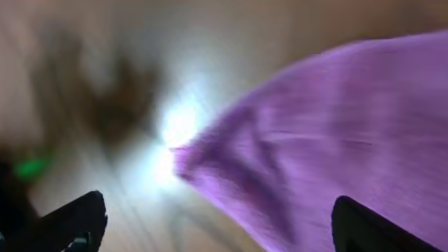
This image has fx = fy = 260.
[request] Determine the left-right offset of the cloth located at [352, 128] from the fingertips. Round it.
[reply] My estimate is 9 centimetres to the right.
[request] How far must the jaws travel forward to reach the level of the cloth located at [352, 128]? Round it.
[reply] 8 centimetres forward.
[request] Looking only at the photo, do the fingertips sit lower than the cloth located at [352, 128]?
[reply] Yes.
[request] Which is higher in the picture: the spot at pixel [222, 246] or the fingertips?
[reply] The fingertips are higher in the picture.
